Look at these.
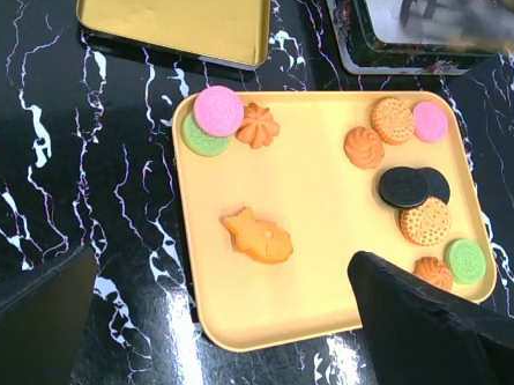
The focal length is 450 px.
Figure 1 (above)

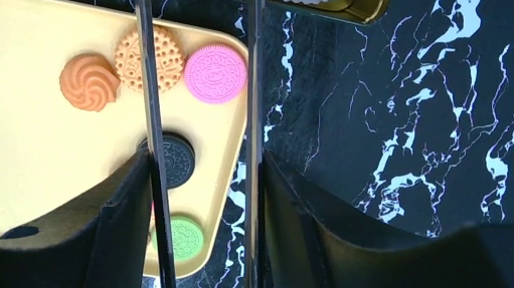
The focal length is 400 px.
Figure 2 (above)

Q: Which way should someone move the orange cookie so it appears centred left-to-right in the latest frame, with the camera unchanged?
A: right
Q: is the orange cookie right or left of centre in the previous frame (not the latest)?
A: right
